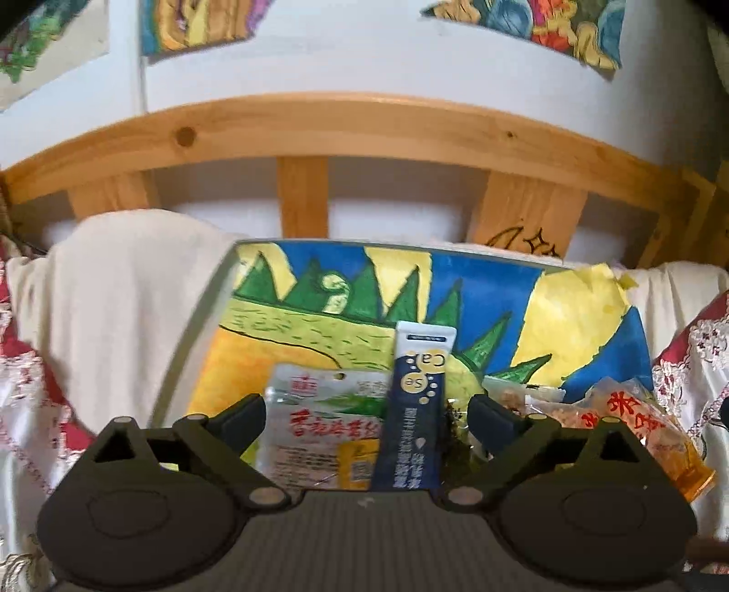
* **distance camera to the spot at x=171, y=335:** 25 centimetres
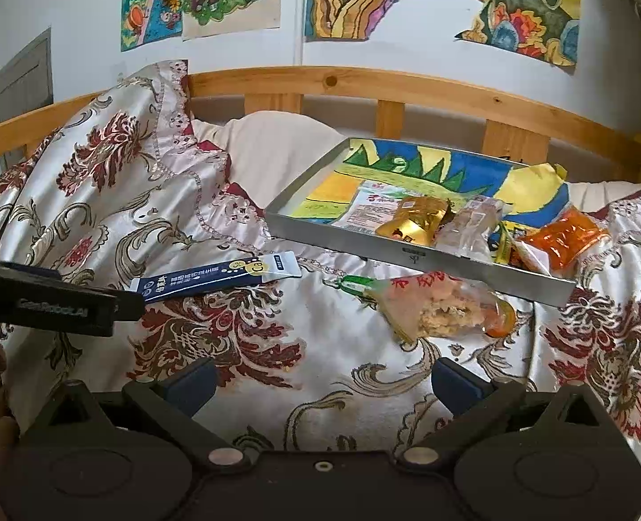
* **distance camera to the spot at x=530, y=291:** 27 centimetres
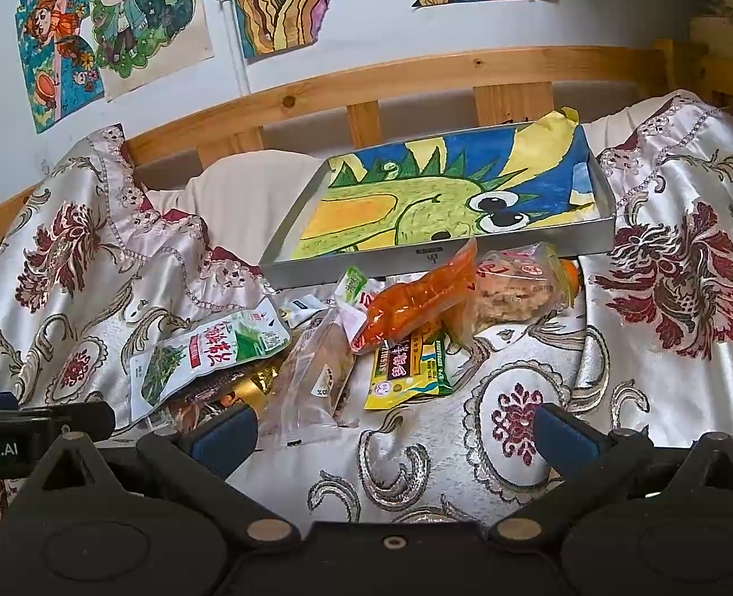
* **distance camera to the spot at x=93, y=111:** 67 centimetres
